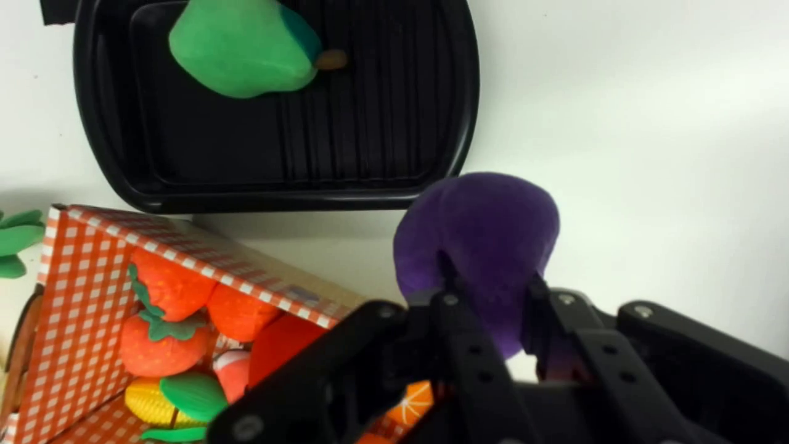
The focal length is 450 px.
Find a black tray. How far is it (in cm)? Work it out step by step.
Pixel: (341, 145)
Opposite edges: (79, 106), (477, 106)
Size in the image = 477 - 79 = 398 px
Physical size ≈ 24.9 cm
Depth = focal length * physical size / size in the image = 450 * 24.9 / 398 = 28.2 cm
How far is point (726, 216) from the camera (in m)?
0.29
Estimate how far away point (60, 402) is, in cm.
28.7
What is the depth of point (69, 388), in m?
0.29
